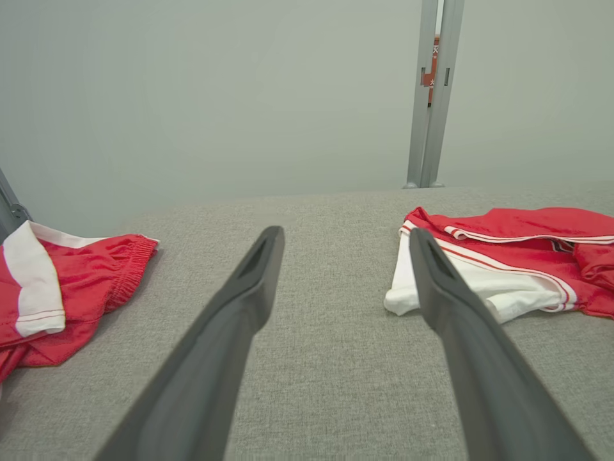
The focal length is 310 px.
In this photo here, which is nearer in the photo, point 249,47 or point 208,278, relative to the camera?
point 208,278

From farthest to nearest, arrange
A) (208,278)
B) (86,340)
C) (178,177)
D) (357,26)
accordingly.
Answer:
(178,177), (357,26), (208,278), (86,340)

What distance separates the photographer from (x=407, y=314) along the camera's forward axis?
0.242 meters

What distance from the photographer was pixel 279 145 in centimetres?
70.7

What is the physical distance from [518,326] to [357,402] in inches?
5.35

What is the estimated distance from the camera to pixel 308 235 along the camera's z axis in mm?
347

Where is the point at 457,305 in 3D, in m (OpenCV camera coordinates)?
(0.037, 0.019, 0.073)

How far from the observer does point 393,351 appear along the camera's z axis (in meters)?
0.218

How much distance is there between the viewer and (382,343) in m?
0.224

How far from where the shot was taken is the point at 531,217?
0.985ft

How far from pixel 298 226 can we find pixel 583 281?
27.7 cm

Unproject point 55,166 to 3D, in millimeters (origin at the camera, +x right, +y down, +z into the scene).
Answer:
(-584, -149, 755)

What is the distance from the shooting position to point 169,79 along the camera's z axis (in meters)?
0.642

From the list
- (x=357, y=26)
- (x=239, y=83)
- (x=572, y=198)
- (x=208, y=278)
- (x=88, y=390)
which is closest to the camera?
(x=88, y=390)

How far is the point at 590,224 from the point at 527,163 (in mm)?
534

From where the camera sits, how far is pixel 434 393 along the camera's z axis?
0.631 feet

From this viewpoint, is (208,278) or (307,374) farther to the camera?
(208,278)

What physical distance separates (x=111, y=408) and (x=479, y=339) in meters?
0.238

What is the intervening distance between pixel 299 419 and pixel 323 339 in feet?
0.185

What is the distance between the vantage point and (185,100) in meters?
0.664

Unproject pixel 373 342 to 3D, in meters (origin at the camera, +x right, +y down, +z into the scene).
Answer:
(0.049, 0.082, 0.225)

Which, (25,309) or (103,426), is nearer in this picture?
(103,426)

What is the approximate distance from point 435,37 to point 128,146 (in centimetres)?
70.0
